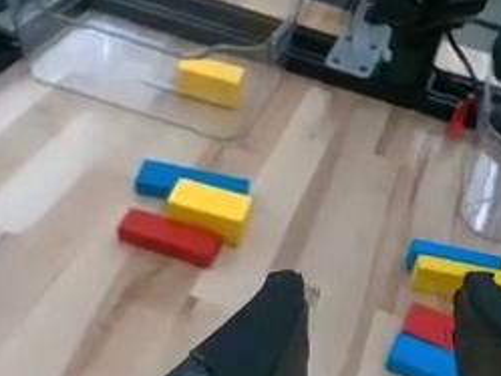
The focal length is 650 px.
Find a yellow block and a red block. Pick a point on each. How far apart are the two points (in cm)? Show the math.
Yellow block: at (208, 208), depth ≈ 49.9 cm
Red block: at (159, 234), depth ≈ 49.1 cm
Difference in the image plane ≈ 4.0 cm
Depth difference = 49.9 − 49.1 = 0.8 cm
Distance = √(difference in the image plane² + depth difference²) = √(4.0² + 0.8²) = 4.1 cm
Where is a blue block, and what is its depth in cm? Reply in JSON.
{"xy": [419, 360], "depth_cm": 44.7}
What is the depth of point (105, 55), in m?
0.674
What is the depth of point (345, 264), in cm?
52.3
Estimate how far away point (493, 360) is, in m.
0.085
